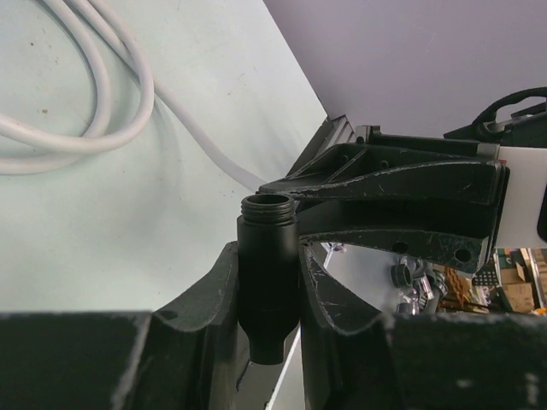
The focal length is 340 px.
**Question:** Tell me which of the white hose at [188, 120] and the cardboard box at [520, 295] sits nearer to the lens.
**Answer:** The white hose.

